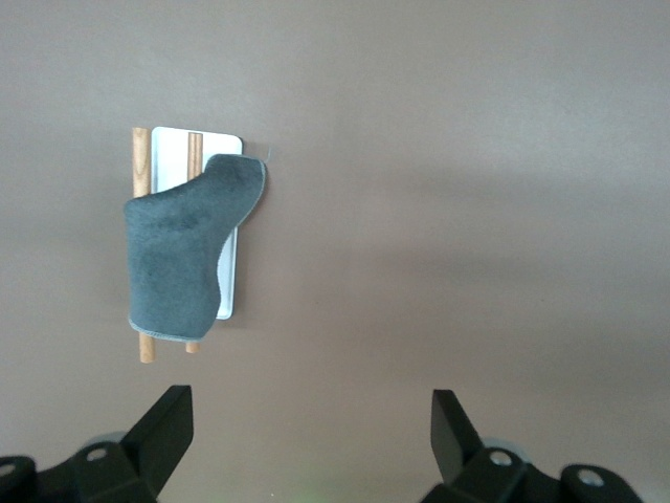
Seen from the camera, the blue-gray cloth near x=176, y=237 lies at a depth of 39.6 cm.
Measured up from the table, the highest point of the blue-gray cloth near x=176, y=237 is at 13.3 cm.
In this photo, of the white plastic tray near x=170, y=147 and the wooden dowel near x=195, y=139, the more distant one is the white plastic tray.
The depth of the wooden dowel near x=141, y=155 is 37.1 cm.
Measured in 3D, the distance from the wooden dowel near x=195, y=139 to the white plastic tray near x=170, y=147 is 11.2 cm.
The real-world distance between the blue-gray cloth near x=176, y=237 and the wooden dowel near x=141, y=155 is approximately 8.1 cm.
